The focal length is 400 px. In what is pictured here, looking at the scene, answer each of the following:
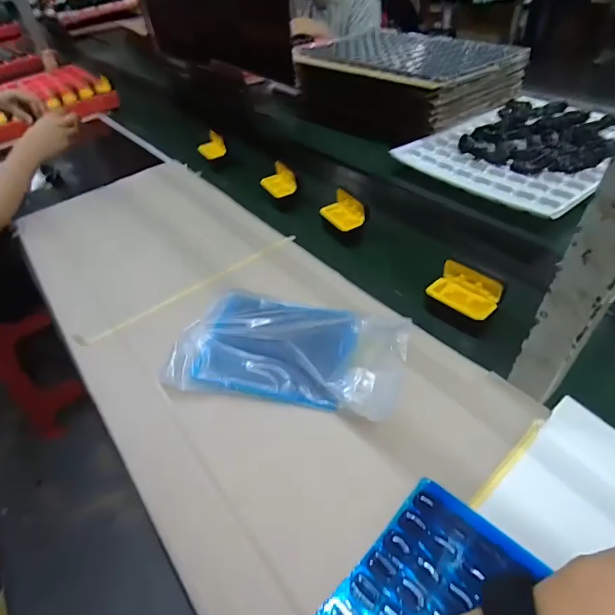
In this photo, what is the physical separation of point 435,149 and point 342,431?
2.272 ft

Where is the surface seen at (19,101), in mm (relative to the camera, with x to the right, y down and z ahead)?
(-686, -490, 957)

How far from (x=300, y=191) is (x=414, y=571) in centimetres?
62.6

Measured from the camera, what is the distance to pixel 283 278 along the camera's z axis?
24.80 inches

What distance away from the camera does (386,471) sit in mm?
397

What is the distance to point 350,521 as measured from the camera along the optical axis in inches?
15.03

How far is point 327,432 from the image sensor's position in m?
0.42

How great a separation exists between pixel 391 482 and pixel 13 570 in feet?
4.10

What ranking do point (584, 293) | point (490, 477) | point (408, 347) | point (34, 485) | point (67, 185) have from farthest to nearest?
point (34, 485) → point (67, 185) → point (408, 347) → point (490, 477) → point (584, 293)

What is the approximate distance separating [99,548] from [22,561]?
0.28 metres

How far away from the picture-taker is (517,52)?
3.256 ft

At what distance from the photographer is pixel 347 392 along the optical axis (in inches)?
16.16

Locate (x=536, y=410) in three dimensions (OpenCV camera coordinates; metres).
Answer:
(0.233, 0.105, 0.411)

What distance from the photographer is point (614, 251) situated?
11.13 inches

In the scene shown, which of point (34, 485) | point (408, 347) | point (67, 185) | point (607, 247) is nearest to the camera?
point (607, 247)

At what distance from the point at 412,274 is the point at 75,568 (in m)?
1.09

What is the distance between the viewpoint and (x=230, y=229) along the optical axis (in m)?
0.72

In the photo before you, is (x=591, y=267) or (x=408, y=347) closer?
(x=591, y=267)

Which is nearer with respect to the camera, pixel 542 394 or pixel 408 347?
pixel 542 394

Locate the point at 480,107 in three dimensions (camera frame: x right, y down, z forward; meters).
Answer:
(0.421, -0.487, 0.981)

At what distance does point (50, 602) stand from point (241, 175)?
3.613ft

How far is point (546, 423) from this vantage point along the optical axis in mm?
410

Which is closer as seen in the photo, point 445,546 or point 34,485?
point 445,546
